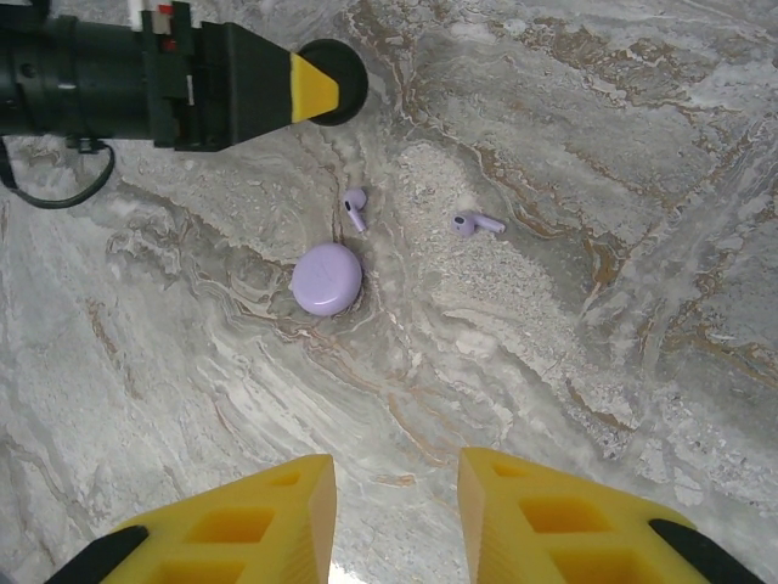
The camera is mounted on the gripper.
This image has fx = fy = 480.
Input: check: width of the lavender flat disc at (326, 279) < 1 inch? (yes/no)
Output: No
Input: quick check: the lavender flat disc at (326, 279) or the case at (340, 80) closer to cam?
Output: case
